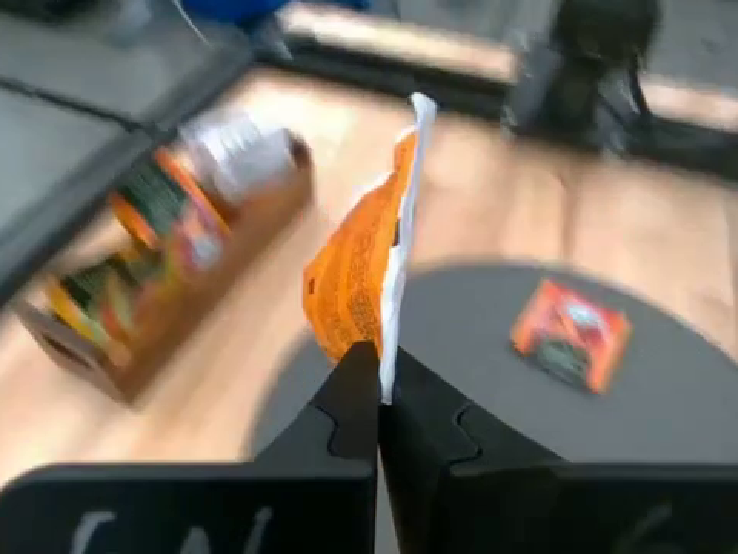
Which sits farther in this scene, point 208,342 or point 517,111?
point 517,111

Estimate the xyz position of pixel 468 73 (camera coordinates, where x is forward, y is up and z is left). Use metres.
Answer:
(0.605, 0.243, -0.117)

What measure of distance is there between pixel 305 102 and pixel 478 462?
569mm

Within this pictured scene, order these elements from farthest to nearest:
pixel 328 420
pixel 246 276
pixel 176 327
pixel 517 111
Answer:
pixel 517 111, pixel 246 276, pixel 176 327, pixel 328 420

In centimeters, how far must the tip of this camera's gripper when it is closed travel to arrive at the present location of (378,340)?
1.0

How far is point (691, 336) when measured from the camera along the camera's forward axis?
1.292ft

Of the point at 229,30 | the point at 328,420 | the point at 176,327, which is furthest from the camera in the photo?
the point at 229,30

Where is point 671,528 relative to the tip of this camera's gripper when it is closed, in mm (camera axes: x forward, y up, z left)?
(-72, 2, -20)

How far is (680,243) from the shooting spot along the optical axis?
1.523ft

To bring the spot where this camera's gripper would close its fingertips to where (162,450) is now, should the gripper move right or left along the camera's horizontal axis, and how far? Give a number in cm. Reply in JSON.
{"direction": "left", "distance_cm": 13.4}

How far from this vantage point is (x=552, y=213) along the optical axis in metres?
0.479

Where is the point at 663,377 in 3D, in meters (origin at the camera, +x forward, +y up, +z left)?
(0.369, -0.072, -0.209)

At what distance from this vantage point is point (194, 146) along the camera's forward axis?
38.0 cm

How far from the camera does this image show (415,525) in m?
0.073

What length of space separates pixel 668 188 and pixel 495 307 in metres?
0.255

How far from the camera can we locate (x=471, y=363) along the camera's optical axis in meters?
0.363

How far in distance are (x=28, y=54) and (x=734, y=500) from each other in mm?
2967

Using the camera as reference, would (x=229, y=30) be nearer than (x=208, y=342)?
No

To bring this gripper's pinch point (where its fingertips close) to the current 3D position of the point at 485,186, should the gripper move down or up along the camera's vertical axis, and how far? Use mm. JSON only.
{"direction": "up", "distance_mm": 108}

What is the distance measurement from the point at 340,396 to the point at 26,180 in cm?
204.5

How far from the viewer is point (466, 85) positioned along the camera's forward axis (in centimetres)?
58.8

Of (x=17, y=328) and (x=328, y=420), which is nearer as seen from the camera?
(x=328, y=420)

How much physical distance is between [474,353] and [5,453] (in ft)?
1.053

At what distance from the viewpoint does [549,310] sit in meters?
0.396

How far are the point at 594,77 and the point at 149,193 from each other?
0.427 m

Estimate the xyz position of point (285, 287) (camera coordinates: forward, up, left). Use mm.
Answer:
(399, -8, 68)

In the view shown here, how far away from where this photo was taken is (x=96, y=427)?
312 mm
